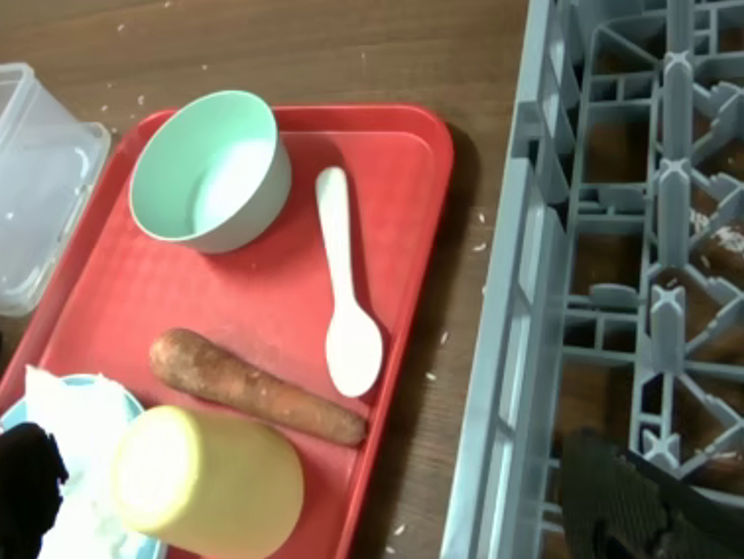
Q: in the tool frame, how should the end effector translate to align with the cup? Use centimeters.
4.3 centimeters left, 15.1 centimeters down
How far does the hand need to go straight ahead to be even with the cup? Use centimeters.
13.5 centimeters
